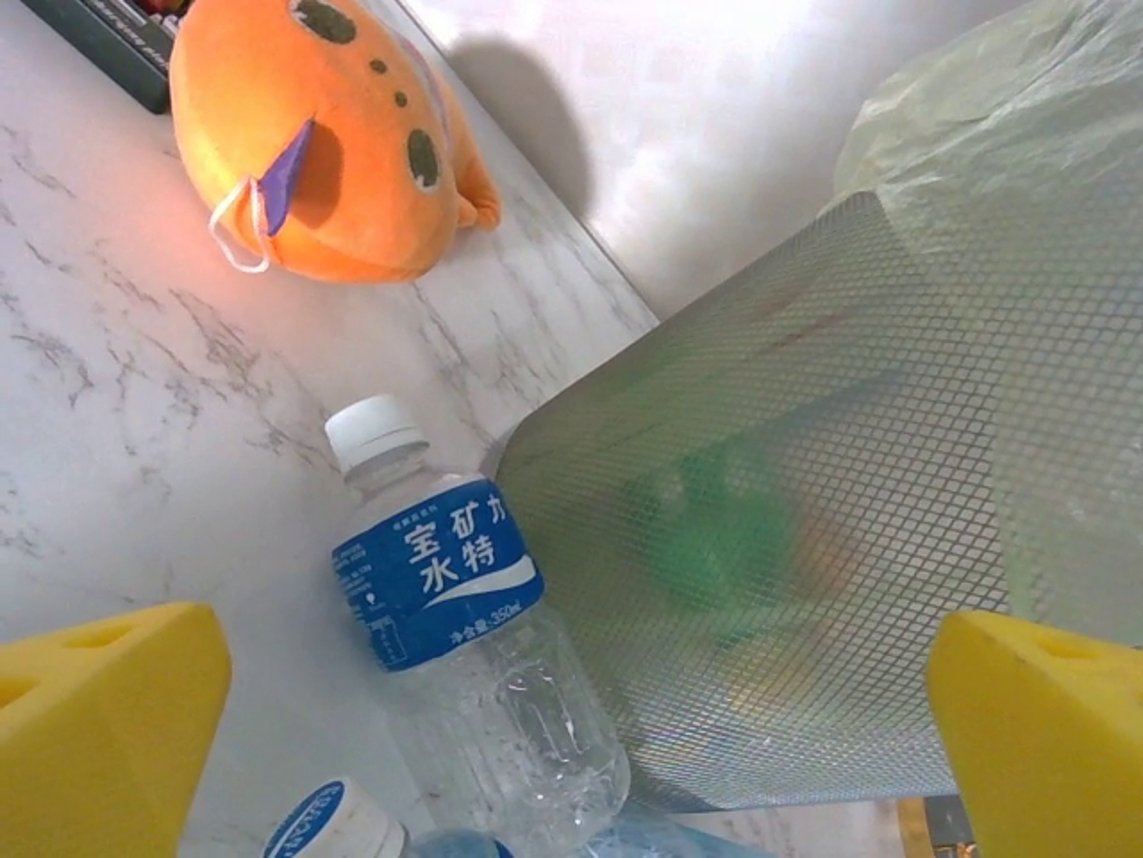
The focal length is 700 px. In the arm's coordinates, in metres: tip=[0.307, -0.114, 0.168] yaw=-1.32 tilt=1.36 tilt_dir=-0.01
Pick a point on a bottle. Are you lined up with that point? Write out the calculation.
Bottle: pixel (509, 746)
Going straight down, the gripper lands at: (91, 808)
Gap right in the image ≈ 0.095 m
Gap up in the image ≈ 0.028 m
Image right, in the arm's axes = (cos(yaw), sin(yaw)) = (cos(-1.32), sin(-1.32)) = (0.248, -0.969)
Image up, in the arm's axes = (-sin(yaw), cos(yaw)) = (0.969, 0.248)
Move = gap right · image right + gap up · image up = 0.095 · (0.248, -0.969) + 0.028 · (0.969, 0.248) = (0.051, -0.085) m
Target = tip + move = (0.307, -0.114) + (0.051, -0.085) = (0.358, -0.199) m
Distance to move = √(0.051² + (-0.085)²) = 0.099 m
Lined up (within 0.02 m)? 0.099 ≥ 0.02, so no
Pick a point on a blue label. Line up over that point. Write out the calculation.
Blue label: pixel (442, 572)
Going straight down, the gripper lands at: (91, 808)
Gap right in the image ≈ 0.053 m
Gap up in the image ≈ 0.069 m
Image right, in the arm's axes = (cos(yaw), sin(yaw)) = (cos(-1.32), sin(-1.32)) = (0.248, -0.969)
Image up, in the arm's axes = (-sin(yaw), cos(yaw)) = (0.969, 0.248)
Move = gap right · image right + gap up · image up = 0.053 · (0.248, -0.969) + 0.069 · (0.969, 0.248) = (0.080, -0.034) m
Target = tip + move = (0.307, -0.114) + (0.080, -0.034) = (0.387, -0.148) m
Distance to move = √(0.080² + (-0.034)²) = 0.087 m
Lined up before the move (within 0.02 m)? 0.087 ≥ 0.02, so no
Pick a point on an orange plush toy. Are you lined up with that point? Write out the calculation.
Orange plush toy: pixel (327, 147)
Going straight down, the gripper lands at: (91, 808)
Gap right in the image ≈ -0.037 m, after correcting for the viewing angle (in raw pixels, the point is right of the landing spot)
Gap up in the image ≈ 0.181 m
Image right, in the arm's axes = (cos(yaw), sin(yaw)) = (cos(-1.32), sin(-1.32)) = (0.248, -0.969)
Image up, in the arm's axes = (-sin(yaw), cos(yaw)) = (0.969, 0.248)
Move = gap right · image right + gap up · image up = -0.037 · (0.248, -0.969) + 0.181 · (0.969, 0.248) = (0.166, 0.081) m
Target = tip + move = (0.307, -0.114) + (0.166, 0.081) = (0.473, -0.033) m
Distance to move = √(0.166² + 0.081²) = 0.185 m
Lined up (within 0.02 m)? 0.185 ≥ 0.02, so no
